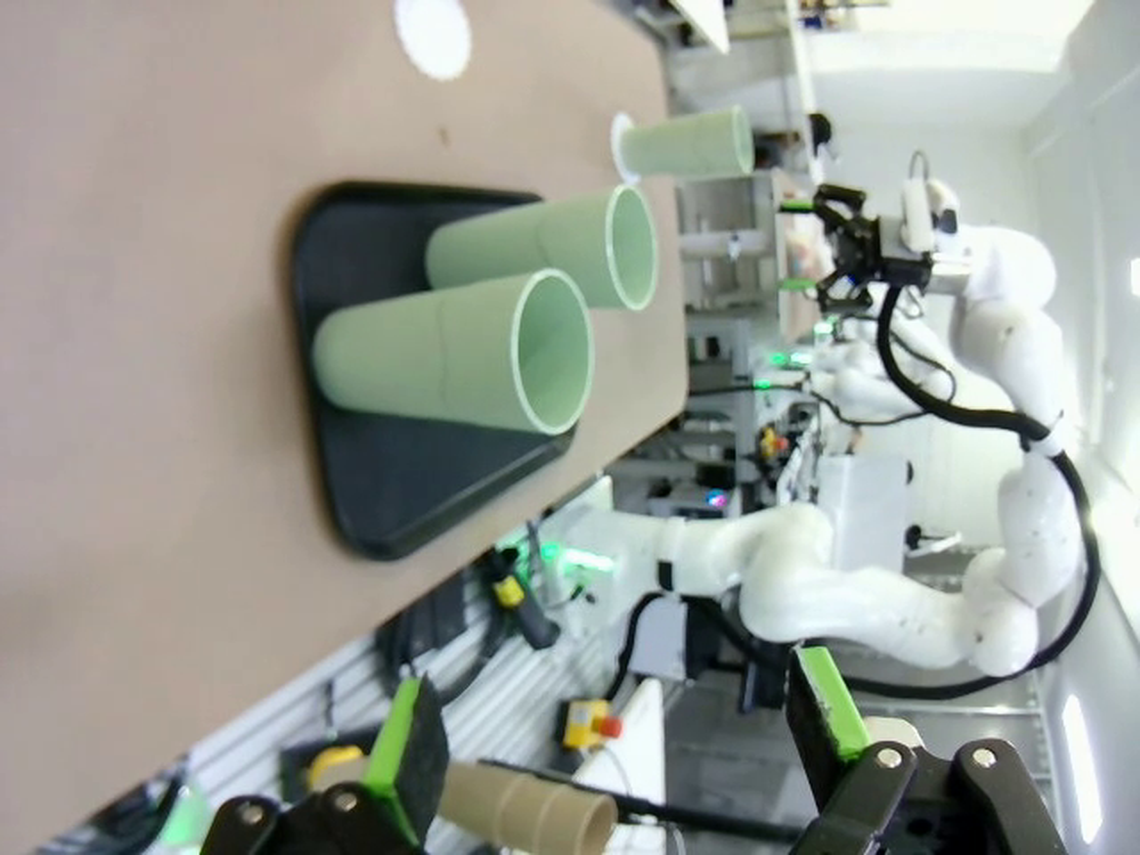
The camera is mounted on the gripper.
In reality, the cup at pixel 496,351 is 7.3 centimetres wide.
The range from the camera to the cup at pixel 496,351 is 30.6 centimetres.
